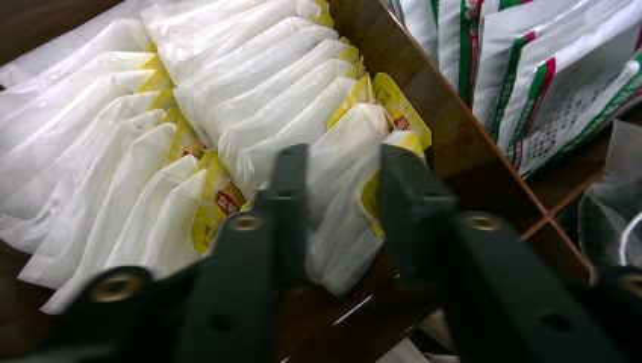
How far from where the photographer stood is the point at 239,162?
99 mm

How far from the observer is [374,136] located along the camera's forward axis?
11.0 centimetres

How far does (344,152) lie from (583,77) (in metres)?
0.08

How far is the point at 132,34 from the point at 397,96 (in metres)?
0.09

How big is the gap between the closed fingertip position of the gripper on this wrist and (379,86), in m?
0.04

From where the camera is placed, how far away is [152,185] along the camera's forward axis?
0.311 feet

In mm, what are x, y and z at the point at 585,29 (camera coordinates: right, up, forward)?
(76, 44, 94)

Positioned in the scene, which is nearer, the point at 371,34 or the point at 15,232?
the point at 15,232

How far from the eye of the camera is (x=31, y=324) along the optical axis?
0.244 feet

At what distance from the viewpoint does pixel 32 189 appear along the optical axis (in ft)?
0.29

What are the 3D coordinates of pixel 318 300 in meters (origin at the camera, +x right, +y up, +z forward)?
(-0.001, -0.042, 0.117)

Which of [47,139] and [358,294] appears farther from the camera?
[358,294]

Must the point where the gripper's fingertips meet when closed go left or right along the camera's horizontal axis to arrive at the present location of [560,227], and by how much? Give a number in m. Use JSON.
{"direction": "right", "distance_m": 0.054}

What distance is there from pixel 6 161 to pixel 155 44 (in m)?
0.05

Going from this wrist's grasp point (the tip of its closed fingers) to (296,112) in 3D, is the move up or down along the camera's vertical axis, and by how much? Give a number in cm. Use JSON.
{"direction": "up", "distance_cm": 2.4}

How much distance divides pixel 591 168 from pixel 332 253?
0.08 m

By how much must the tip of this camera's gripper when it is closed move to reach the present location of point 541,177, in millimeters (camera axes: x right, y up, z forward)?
(68, 3, 5)

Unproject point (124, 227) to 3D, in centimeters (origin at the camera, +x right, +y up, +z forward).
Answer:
(-5.5, -1.3, 9.1)

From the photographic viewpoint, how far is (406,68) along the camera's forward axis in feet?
0.35

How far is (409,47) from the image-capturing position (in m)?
0.10

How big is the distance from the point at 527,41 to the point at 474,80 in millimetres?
17

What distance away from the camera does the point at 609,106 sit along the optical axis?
0.296 ft

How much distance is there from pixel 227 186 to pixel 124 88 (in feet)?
0.14

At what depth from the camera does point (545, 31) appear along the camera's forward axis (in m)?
0.09
